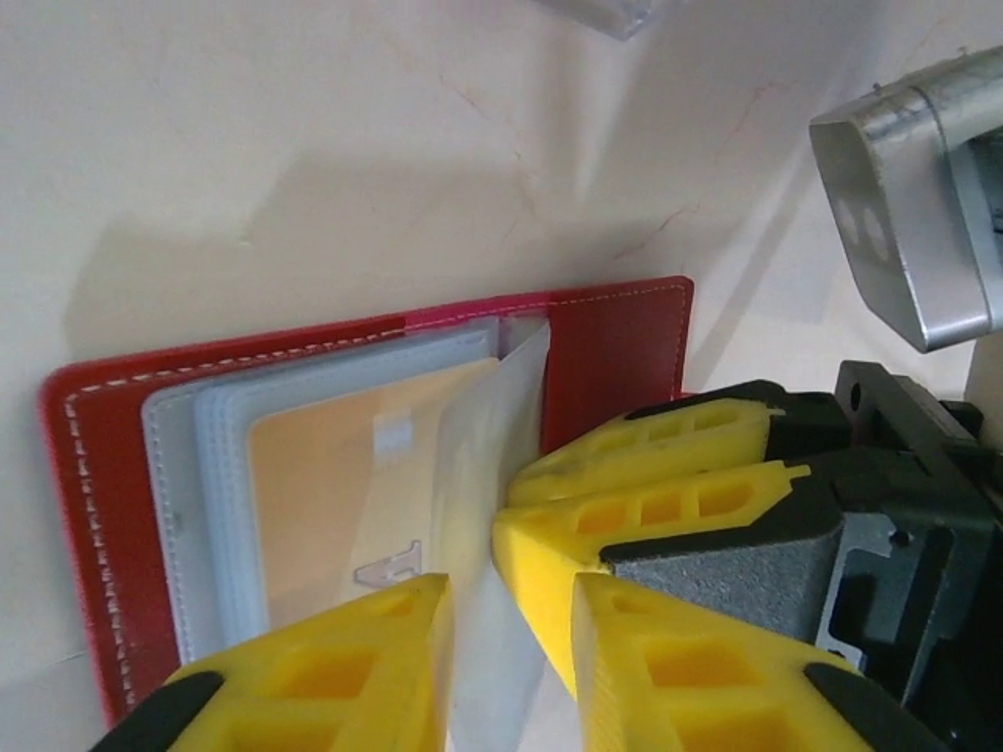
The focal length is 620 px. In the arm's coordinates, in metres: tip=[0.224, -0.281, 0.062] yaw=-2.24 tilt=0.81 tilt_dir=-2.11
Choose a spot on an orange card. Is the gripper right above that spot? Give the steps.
Orange card: pixel (347, 472)
Spot straight below the gripper: (378, 516)
Offset right in the picture ≈ -0.005 m
Offset up in the picture ≈ 0.011 m
Picture right, in the arm's axes = (cos(yaw), sin(yaw)) = (cos(-2.24), sin(-2.24)) = (-0.620, -0.784)
Picture up, in the arm's axes = (-sin(yaw), cos(yaw)) = (0.784, -0.620)
Move = offset right × picture right + offset up × picture up = -0.005 × (-0.620, -0.784) + 0.011 × (0.784, -0.620) = (0.012, -0.003) m
New position = tip + move = (0.224, -0.281) + (0.012, -0.003) = (0.236, -0.284) m
Length of the move = √(0.012² + (-0.003)²) = 0.012 m
Lined up (within 0.02 m)? 0.012 < 0.02, so yes
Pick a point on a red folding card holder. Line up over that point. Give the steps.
Red folding card holder: pixel (94, 502)
Spot straight below the gripper: (378, 516)
Offset right in the picture ≈ -0.041 m
Offset up in the picture ≈ 0.020 m
Picture right, in the arm's axes = (cos(yaw), sin(yaw)) = (cos(-2.24), sin(-2.24)) = (-0.620, -0.784)
Picture up, in the arm's axes = (-sin(yaw), cos(yaw)) = (0.784, -0.620)
Move = offset right × picture right + offset up × picture up = -0.041 × (-0.620, -0.784) + 0.020 × (0.784, -0.620) = (0.041, 0.020) m
New position = tip + move = (0.224, -0.281) + (0.041, 0.020) = (0.265, -0.261) m
Length of the move = √(0.041² + 0.020²) = 0.046 m
Lined up before moving (within 0.02 m)? 0.046 ≥ 0.02, so no
